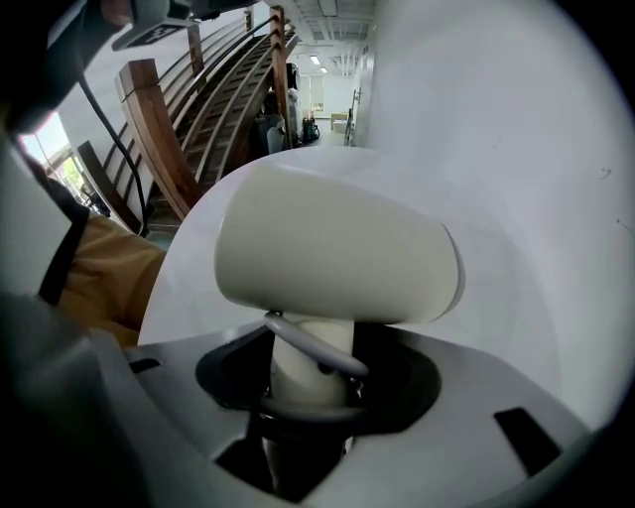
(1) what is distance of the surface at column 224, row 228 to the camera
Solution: The depth is 52 millimetres.
